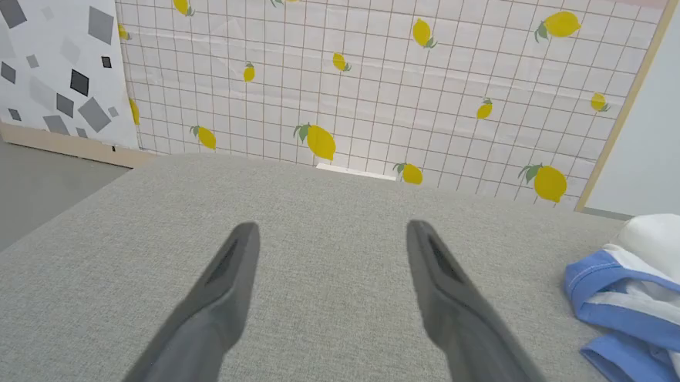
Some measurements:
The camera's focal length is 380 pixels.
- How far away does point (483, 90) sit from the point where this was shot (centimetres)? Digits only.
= 88.8
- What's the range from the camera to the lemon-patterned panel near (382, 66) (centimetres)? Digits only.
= 90.2
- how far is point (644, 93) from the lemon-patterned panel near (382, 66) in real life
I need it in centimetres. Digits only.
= 67.4
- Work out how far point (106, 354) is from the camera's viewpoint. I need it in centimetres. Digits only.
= 22.2
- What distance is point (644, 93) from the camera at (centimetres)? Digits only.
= 97.8
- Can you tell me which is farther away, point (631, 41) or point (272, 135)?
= point (272, 135)
